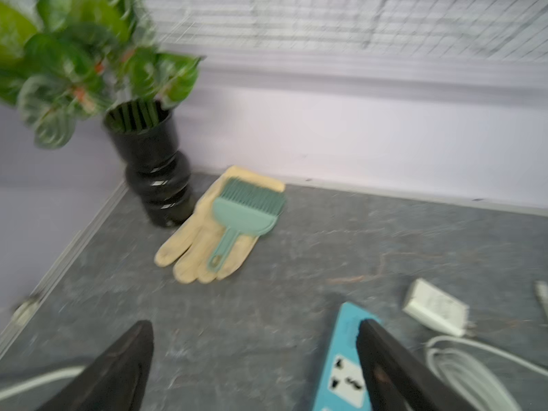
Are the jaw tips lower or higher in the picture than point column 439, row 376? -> In the picture, the jaw tips appear higher than point column 439, row 376.
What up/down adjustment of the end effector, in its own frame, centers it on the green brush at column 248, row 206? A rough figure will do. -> For the arm to point straight at the green brush at column 248, row 206, its up/down shift in the gripper frame is 11 cm down.
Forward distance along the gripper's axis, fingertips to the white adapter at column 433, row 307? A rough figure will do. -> 15 cm.
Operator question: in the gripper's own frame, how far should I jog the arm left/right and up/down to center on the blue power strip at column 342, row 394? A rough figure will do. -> You'd move 9 cm to the right and 18 cm down.
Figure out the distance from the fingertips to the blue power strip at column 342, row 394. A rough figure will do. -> Around 21 cm, I'd say.
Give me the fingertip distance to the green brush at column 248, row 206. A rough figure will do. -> Around 33 cm, I'd say.
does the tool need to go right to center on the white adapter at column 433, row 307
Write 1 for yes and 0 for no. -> 1
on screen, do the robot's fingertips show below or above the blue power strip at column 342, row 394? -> In the picture, the robot's fingertips are above the blue power strip at column 342, row 394.
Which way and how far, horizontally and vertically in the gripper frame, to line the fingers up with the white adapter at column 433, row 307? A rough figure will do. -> The sideways and vertical offset from the gripper's axis to the white adapter at column 433, row 307 is 24 cm to the right and 16 cm down.
